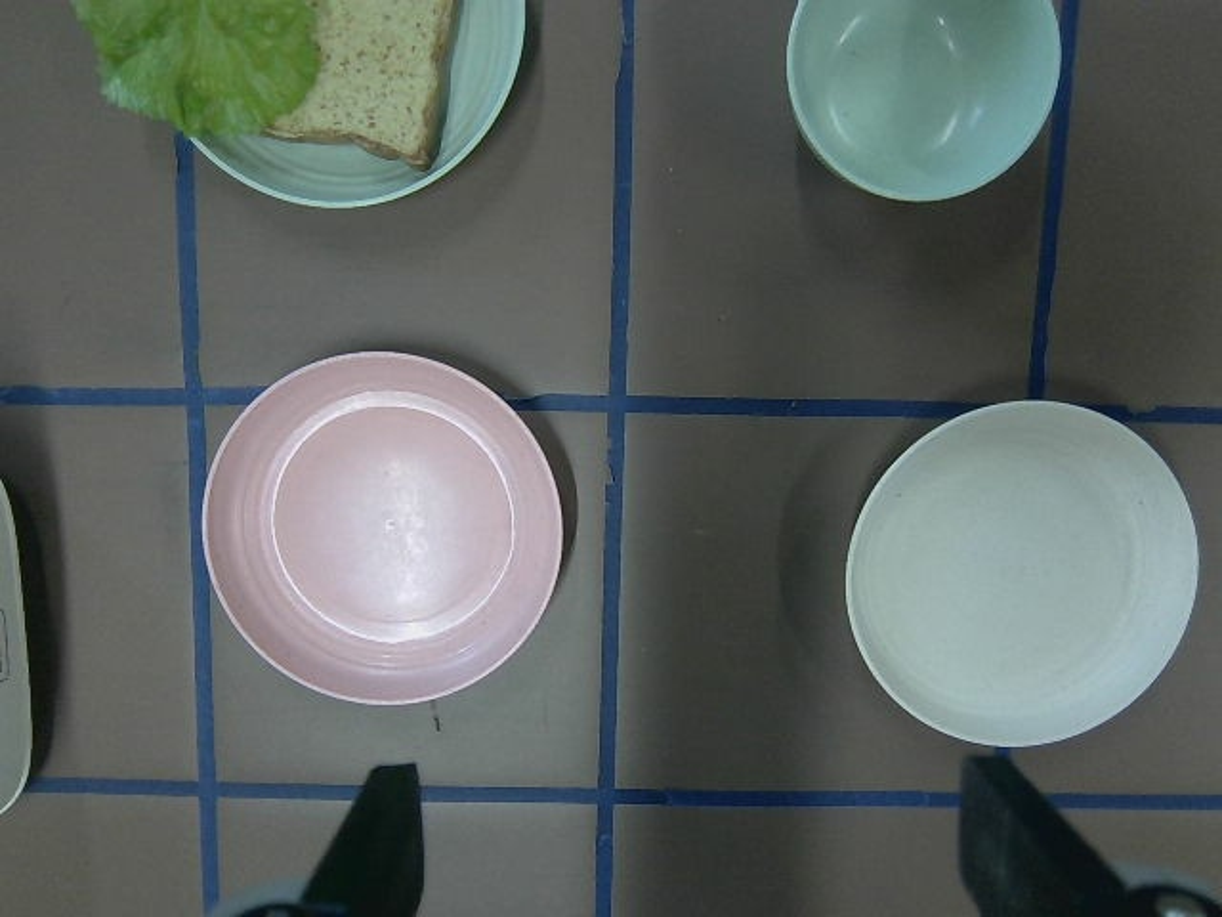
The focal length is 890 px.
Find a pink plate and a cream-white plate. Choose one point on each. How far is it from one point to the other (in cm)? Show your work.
Pink plate: at (384, 505), depth ≈ 51.5 cm
Cream-white plate: at (1020, 581), depth ≈ 52.0 cm
Gap across the image ≈ 37.4 cm
Depth gap = 52.0 - 51.5 = 0.5 cm
Distance = √(gap across the image² + depth gap²) = √(37.4² + 0.5²) = 37.4 cm
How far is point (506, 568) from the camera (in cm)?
51.7
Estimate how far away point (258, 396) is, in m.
0.51
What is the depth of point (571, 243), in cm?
49.9
